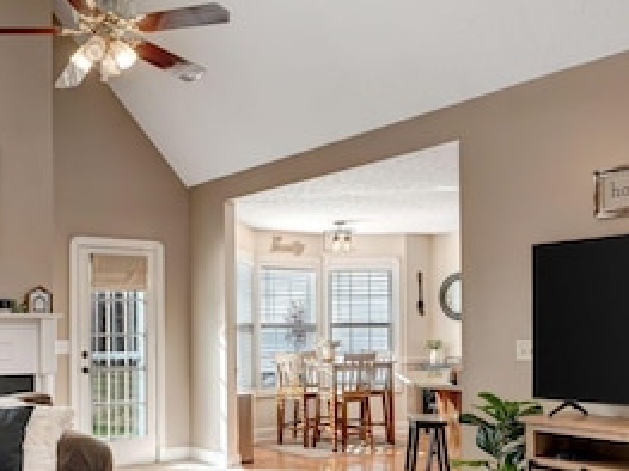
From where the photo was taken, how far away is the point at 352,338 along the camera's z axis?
9448 millimetres

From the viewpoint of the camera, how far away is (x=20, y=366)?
567 centimetres

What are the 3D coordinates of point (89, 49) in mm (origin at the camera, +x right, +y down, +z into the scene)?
(-1091, -892, 3608)

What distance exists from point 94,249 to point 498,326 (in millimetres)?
3614

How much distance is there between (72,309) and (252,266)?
266cm

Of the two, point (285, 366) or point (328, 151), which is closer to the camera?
point (328, 151)

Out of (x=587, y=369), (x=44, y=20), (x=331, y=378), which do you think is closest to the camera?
(x=587, y=369)

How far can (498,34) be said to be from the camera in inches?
180

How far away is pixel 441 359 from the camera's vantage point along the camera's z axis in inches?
352

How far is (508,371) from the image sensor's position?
4.64 m

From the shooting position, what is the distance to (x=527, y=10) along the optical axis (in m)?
4.38

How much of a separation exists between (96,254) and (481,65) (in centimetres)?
361

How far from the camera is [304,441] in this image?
7.89m

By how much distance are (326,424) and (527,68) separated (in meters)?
4.77

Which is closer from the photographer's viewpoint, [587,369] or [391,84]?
[587,369]

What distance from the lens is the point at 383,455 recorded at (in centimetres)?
742

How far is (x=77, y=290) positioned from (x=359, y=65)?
309cm

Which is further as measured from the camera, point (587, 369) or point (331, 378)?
point (331, 378)

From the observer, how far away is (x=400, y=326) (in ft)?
31.6

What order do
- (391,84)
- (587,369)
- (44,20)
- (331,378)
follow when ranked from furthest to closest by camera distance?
(331,378), (44,20), (391,84), (587,369)

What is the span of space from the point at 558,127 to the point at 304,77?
1779mm

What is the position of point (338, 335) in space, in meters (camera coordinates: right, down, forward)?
(0.26, 1.26, 9.39)

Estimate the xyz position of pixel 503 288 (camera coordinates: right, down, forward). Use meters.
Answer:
(1.08, 0.34, 4.73)
